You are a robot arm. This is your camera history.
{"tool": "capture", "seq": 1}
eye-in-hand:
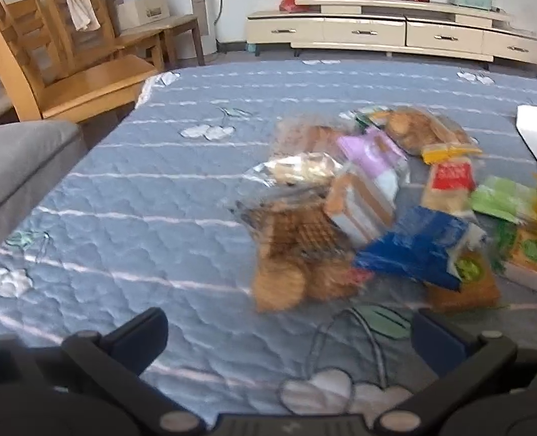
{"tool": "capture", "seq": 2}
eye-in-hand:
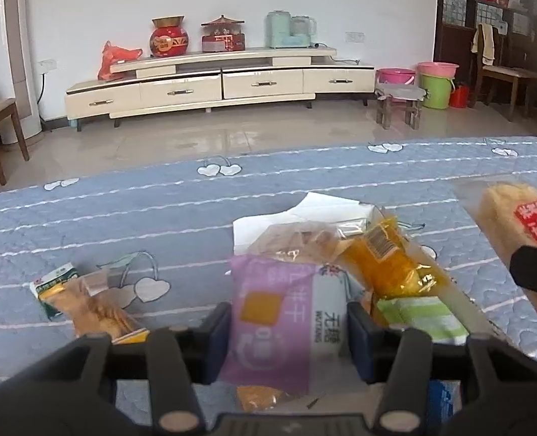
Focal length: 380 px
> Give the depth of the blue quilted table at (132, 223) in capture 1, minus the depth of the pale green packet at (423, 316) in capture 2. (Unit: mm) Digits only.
39
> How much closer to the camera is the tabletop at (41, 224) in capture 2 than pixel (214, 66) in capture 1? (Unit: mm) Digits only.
198
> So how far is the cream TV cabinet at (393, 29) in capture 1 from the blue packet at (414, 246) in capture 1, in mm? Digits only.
2585
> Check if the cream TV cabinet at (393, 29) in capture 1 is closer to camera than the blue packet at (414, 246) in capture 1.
no
